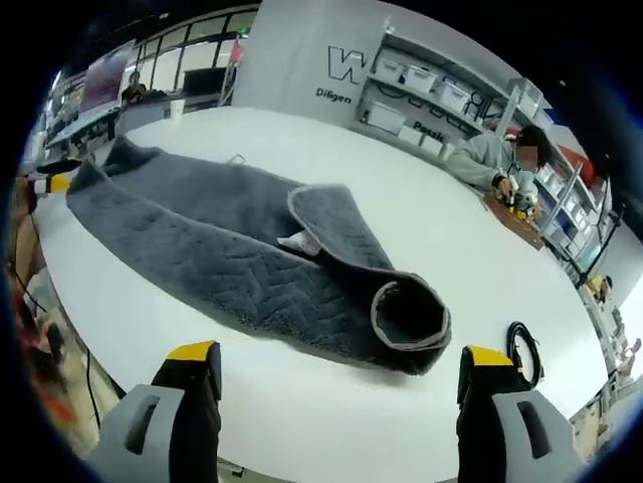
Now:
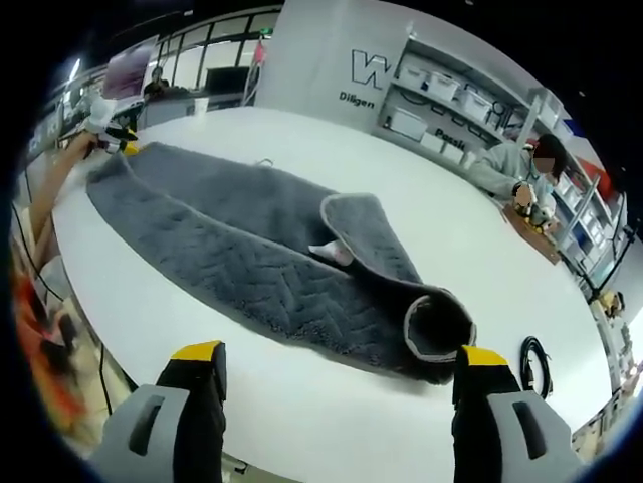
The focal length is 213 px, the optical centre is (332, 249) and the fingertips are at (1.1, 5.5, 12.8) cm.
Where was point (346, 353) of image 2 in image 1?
[314, 343]
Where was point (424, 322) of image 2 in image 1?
[392, 309]
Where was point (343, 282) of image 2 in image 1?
[311, 272]
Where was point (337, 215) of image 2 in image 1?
[304, 206]
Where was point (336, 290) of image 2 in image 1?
[303, 280]
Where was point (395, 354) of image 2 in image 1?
[366, 343]
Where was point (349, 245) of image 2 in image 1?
[316, 234]
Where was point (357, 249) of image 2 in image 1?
[325, 238]
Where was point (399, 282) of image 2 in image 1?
[366, 269]
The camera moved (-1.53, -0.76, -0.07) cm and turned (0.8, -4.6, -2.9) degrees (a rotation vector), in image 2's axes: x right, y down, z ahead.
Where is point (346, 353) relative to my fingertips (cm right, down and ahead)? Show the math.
Match in image 1: (314, 343)
Lens distortion: too large to triangulate
Depth by eye: about 14.9 cm
Right of the camera: about 1.1 cm
Down from the camera: about 8.0 cm
Offset = (right, down, depth) - fingertips = (1.1, 8.0, 14.9) - (1.1, 5.5, 12.8) = (0.0, 2.5, 2.1) cm
Between the fingers? no
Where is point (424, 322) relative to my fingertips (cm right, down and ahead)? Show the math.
Match in image 1: (392, 309)
Lens distortion: too large to triangulate
Depth by eye: about 15.3 cm
Right of the camera: about 7.4 cm
Down from the camera: about 5.9 cm
Offset = (right, down, depth) - fingertips = (7.4, 5.9, 15.3) - (1.1, 5.5, 12.8) = (6.3, 0.4, 2.5) cm
Between the fingers? no
